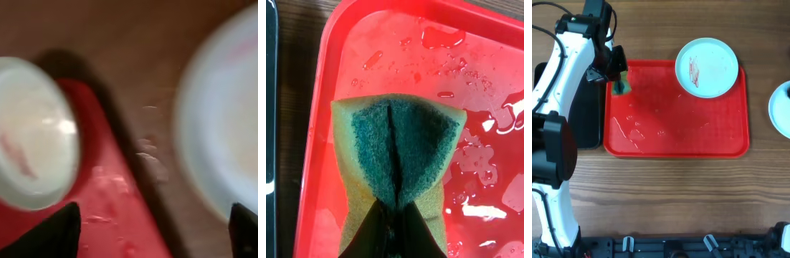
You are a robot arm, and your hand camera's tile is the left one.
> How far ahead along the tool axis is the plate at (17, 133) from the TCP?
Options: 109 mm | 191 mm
191 mm
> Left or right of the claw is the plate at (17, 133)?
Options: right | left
left
